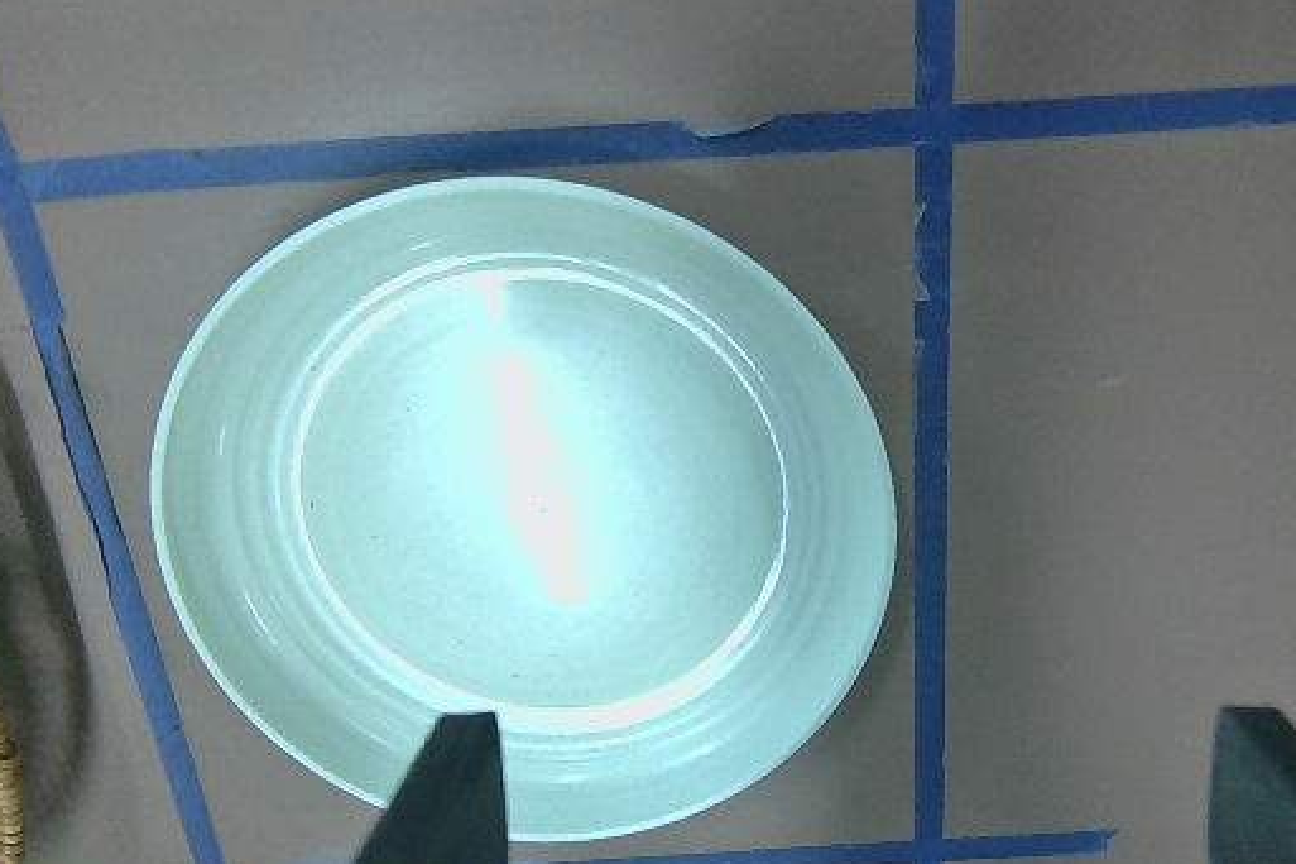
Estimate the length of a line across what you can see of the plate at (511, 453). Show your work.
Physical size ≈ 19.5 cm
Edge pixels: (160, 416), (886, 594)
Apparent size = √((886 − 160)² + (594 − 416)²) = 748 px
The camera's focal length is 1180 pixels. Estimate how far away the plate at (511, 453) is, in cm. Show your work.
Depth = focal length × physical size / apparent size = 1180 × 19.5 / 748 = 30.8 cm
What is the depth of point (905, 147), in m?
0.30
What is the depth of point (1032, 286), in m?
0.32
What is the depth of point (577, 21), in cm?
28.8
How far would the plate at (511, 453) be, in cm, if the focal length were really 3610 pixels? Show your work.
Depth = focal length × physical size / apparent size = 3610 × 19.5 / 748 = 94.1 cm
